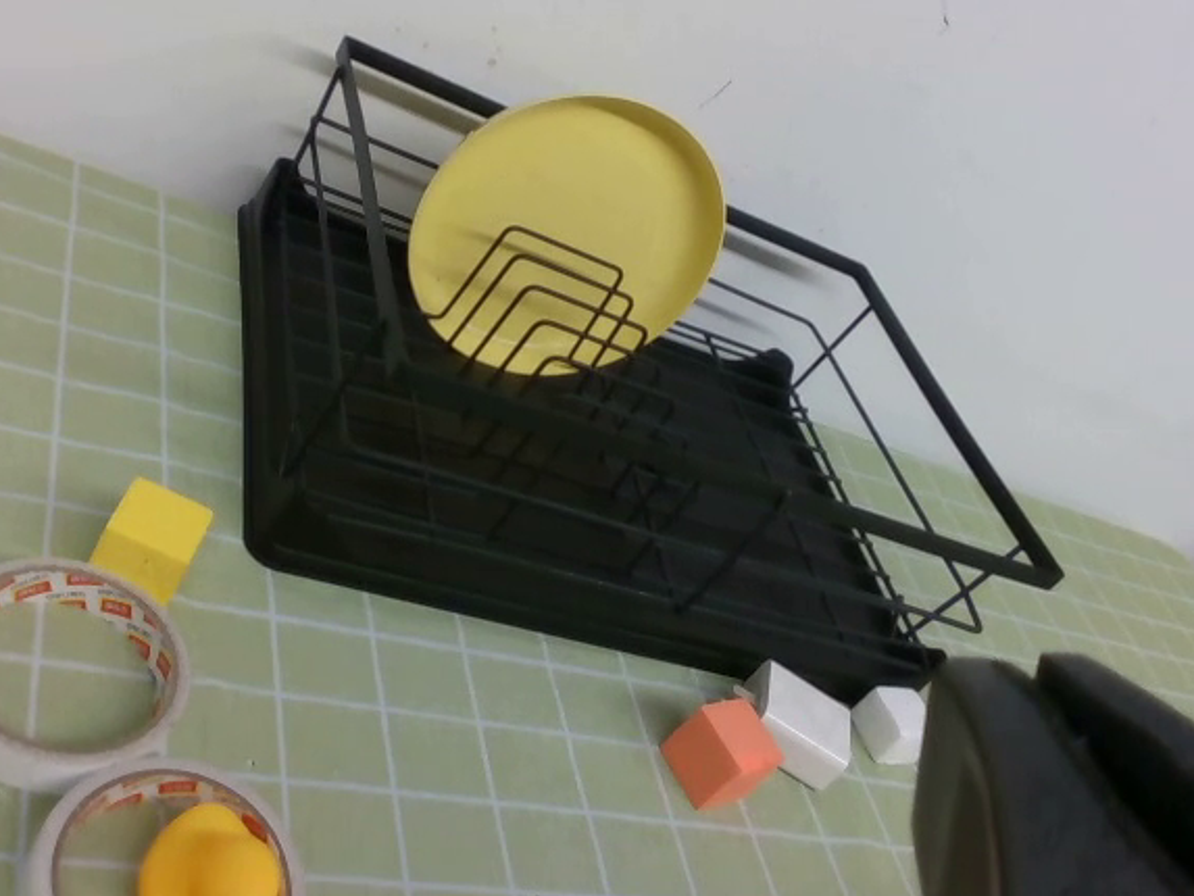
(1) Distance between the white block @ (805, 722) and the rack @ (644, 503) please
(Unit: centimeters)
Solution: Best guess: 14.9 cm.
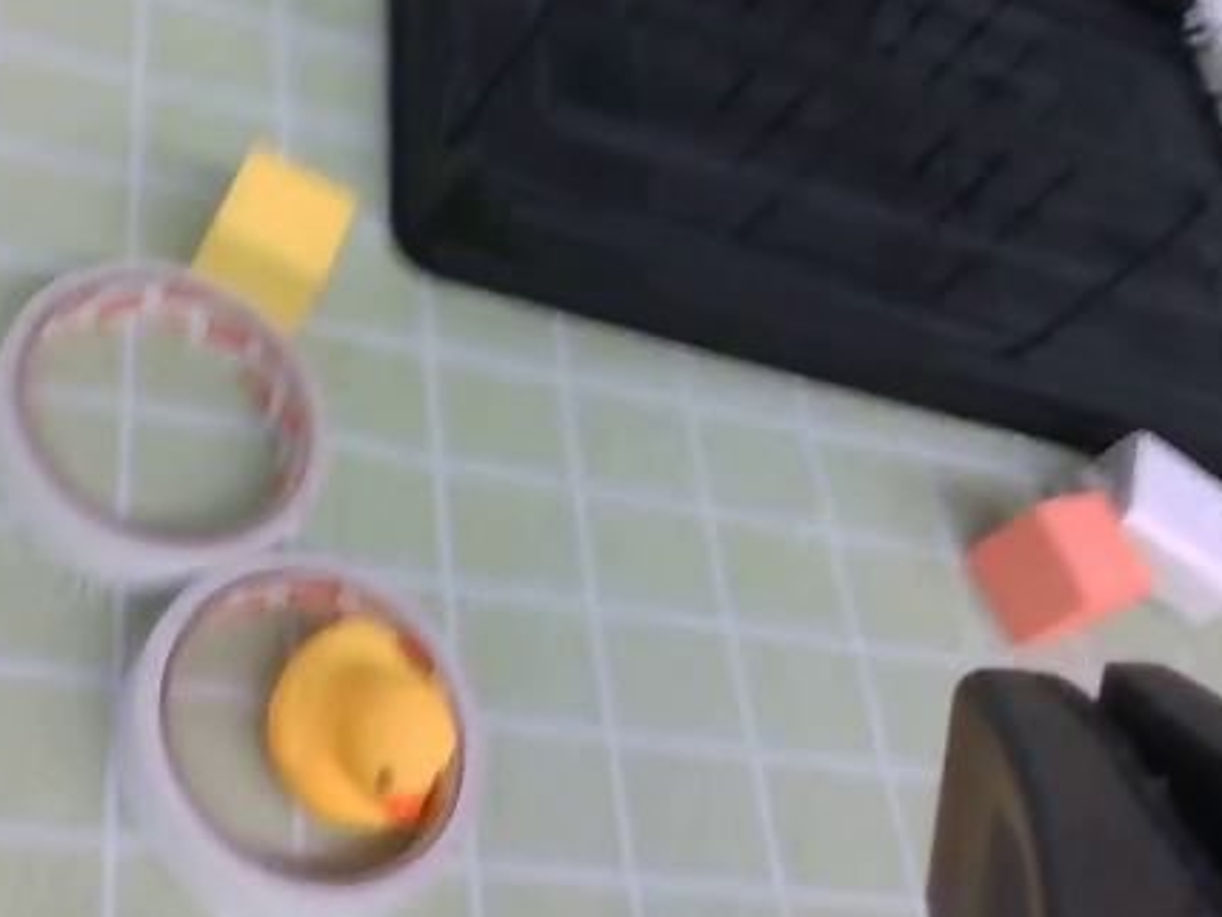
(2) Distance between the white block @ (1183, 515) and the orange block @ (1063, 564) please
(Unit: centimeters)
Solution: Best guess: 7.6 cm.
